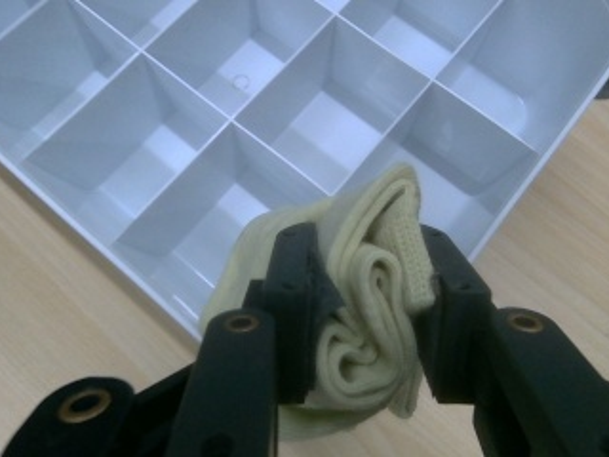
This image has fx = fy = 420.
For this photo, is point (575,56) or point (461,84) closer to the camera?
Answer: Point (575,56).
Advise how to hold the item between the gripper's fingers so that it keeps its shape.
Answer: Grip it gently but firmly around the folds so it doesn't unroll.
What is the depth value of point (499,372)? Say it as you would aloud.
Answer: Six centimetres.
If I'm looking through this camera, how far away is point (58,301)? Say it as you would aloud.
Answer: Twenty-four centimetres.
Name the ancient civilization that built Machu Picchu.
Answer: The Inca civilization built Machu Picchu.
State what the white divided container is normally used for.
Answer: Sorting and storing small items
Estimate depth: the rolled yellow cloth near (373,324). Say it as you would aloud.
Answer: Eight centimetres.
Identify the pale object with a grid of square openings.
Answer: It is a plastic organizer tray divided into compartments.
